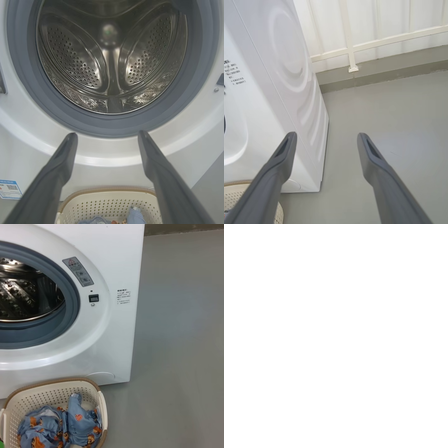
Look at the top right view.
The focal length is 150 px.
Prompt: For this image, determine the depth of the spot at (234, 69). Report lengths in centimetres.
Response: It's about 24.9 centimetres away.

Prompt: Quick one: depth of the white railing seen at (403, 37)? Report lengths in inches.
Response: 38.0 inches from the camera.

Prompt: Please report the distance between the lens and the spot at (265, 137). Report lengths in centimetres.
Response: Roughly 35.0 centimetres.

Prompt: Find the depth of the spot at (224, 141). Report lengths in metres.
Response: 0.399 metres or so.

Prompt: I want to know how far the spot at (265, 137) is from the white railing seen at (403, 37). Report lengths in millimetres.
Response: Straight line: 998 millimetres.

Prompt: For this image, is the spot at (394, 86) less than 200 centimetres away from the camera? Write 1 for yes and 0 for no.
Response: 1

